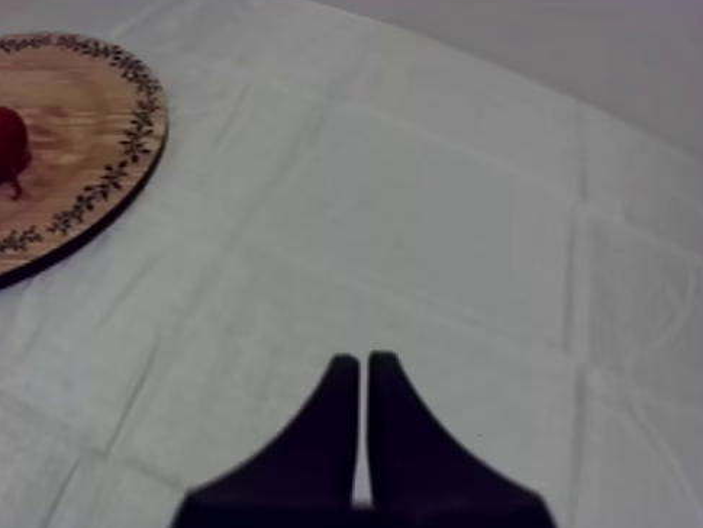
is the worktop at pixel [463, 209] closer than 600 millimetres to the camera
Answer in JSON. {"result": true}
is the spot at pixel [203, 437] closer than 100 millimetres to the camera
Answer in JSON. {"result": false}
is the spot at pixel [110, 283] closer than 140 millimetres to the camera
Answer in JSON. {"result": false}
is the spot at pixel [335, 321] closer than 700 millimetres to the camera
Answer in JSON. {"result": true}
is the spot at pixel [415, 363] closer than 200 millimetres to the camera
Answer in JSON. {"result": false}
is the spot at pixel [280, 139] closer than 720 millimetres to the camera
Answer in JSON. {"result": true}
